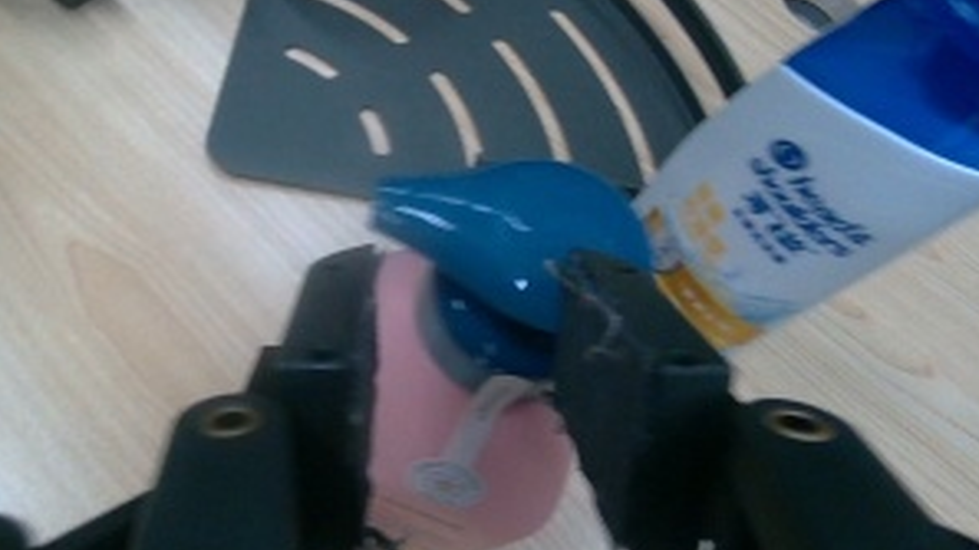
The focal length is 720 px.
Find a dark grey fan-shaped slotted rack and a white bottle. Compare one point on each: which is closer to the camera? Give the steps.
Dark grey fan-shaped slotted rack: pixel (492, 60), depth: about 33.3 cm
White bottle: pixel (911, 116), depth: about 14.8 cm
Comparison: 14.8 < 33.3
Answer: white bottle
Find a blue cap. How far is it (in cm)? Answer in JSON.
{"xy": [960, 60], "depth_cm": 13.7}
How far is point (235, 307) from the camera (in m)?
0.259
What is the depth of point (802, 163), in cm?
17.0
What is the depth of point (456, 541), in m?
0.177
